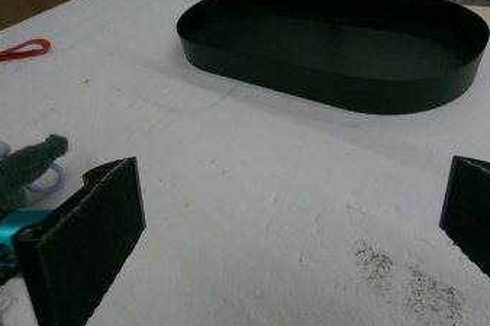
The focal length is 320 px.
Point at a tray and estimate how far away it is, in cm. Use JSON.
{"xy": [342, 48], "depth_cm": 30.5}
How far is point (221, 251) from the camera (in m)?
0.17
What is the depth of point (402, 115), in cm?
23.0
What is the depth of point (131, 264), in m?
0.17
